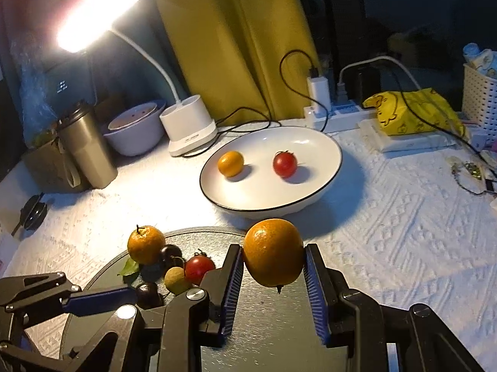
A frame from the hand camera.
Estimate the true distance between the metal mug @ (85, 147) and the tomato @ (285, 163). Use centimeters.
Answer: Roughly 35.5cm.
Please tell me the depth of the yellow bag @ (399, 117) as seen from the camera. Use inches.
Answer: Roughly 10.7in.
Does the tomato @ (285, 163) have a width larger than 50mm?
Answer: No.
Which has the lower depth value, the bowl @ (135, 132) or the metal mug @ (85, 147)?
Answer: The metal mug.
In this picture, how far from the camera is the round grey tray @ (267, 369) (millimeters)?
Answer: Roughly 131mm.
